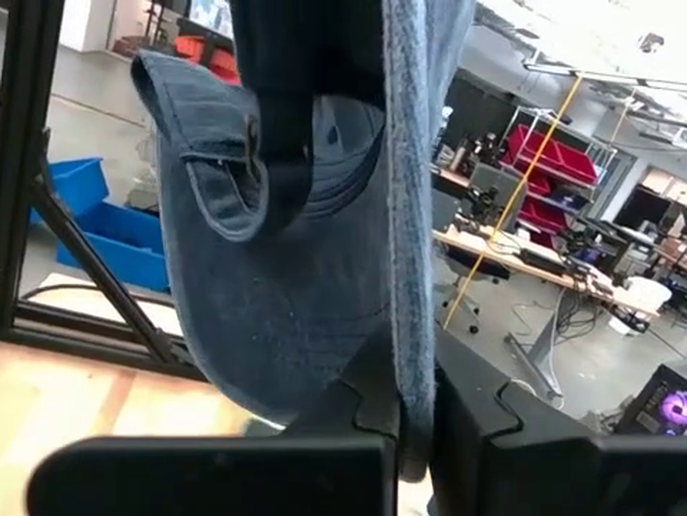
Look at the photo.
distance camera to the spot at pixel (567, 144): 17.4 ft.
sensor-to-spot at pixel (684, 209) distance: 16.6 ft.
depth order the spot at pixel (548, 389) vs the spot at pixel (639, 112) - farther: The spot at pixel (639, 112).
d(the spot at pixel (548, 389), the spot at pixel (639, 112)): 12.3 ft.
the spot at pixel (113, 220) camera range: 8.1 ft.
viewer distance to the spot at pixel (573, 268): 9.2 ft.
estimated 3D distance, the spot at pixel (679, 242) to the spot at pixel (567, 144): 5.6 ft.
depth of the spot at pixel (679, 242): 16.8 ft.
